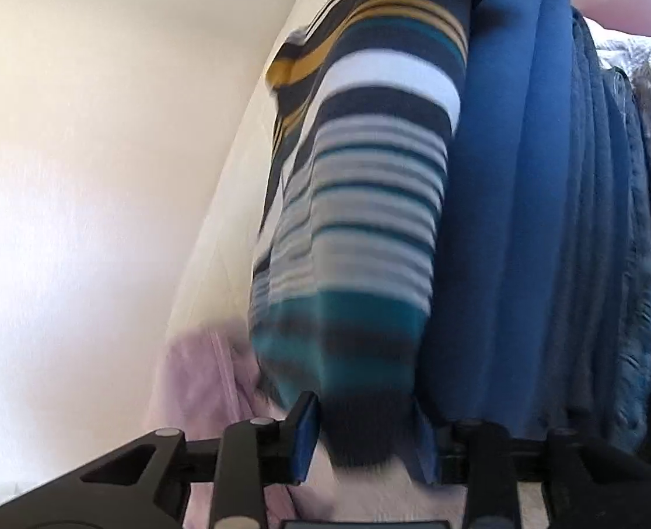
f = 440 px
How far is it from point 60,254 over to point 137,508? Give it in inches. Just about 25.9 inches.
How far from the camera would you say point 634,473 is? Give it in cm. The depth is 6.1 centimetres.
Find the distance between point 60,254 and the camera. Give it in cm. That's 59.2 centimetres.
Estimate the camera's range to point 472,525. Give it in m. It's 0.056 metres away.
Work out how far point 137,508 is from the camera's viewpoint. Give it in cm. It's 6.1 centimetres away.
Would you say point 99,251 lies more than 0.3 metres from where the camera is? yep
